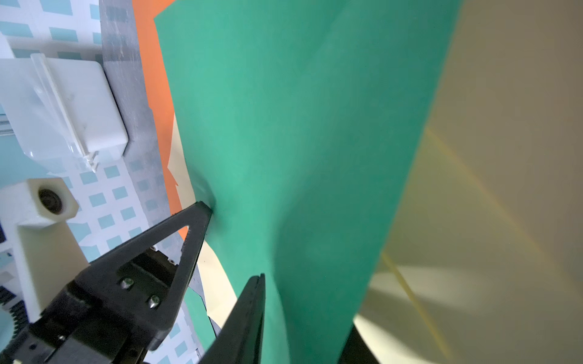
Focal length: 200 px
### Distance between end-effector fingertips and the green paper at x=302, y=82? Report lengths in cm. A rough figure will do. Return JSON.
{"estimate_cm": 8}

